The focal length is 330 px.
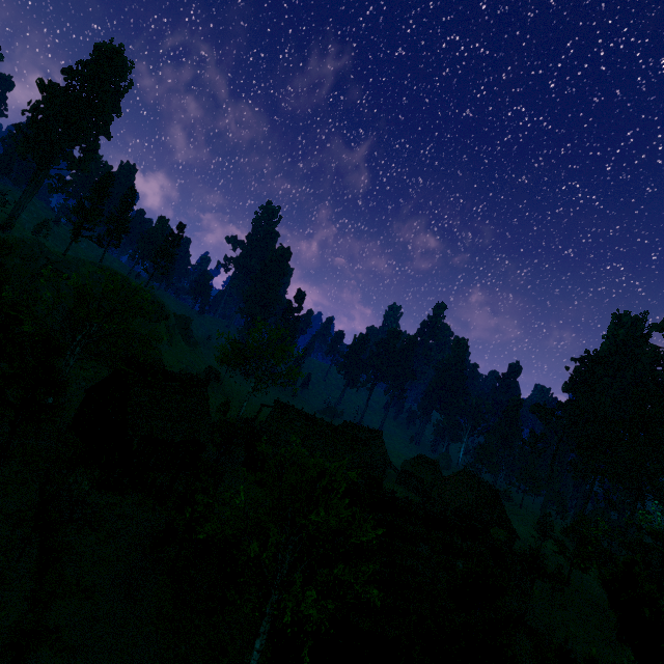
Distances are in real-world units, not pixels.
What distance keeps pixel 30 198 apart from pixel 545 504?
116609mm

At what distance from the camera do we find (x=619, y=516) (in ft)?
240

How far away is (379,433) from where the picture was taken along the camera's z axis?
2633 inches

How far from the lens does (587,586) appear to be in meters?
43.9

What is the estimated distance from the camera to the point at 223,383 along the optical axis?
73.9 metres

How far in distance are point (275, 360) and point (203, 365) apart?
3810 cm

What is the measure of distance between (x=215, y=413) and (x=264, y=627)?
137ft

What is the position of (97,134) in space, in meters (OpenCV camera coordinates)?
(-48.49, -40.78, 68.50)

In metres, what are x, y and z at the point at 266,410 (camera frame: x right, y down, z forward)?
(-14.25, 16.94, 71.81)

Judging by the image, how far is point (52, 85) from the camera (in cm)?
5803

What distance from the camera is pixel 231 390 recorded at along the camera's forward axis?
239ft

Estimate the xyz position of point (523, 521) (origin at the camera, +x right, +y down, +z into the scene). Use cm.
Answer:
(3809, 3768, 6606)

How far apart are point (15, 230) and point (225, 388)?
59.2 meters

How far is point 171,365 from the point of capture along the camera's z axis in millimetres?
62312

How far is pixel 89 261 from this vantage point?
60.2 m

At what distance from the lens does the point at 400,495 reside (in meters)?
55.5
